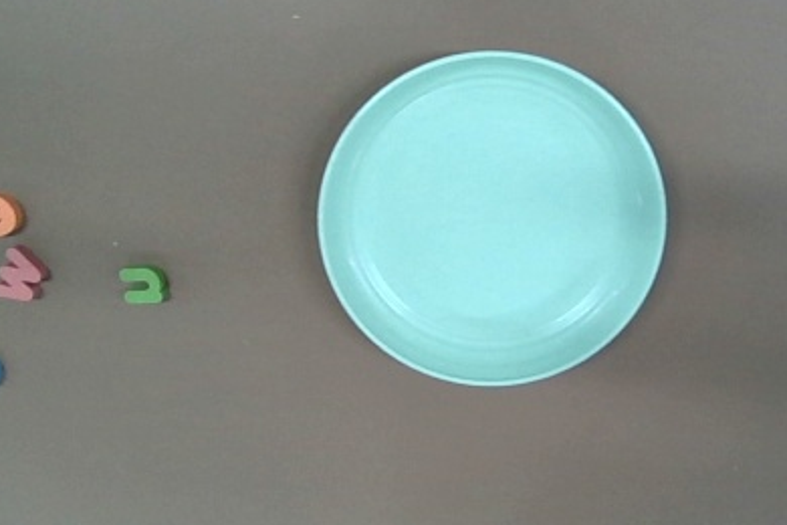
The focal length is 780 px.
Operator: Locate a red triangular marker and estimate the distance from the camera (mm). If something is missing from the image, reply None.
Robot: None
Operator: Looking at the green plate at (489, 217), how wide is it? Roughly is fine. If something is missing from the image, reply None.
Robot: about 200 mm
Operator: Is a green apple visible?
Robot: no
